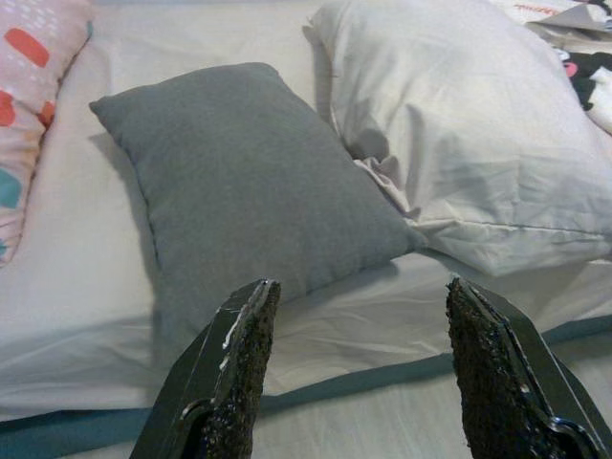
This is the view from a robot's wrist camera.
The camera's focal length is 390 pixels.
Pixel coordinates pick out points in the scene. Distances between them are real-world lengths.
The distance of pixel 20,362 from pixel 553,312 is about 72 centimetres.
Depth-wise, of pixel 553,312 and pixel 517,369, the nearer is pixel 517,369.
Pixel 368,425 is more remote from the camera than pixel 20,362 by 31 centimetres.
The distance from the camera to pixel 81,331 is 42 centimetres.
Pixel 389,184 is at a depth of 43 centimetres.
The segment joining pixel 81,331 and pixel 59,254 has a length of 11 centimetres.
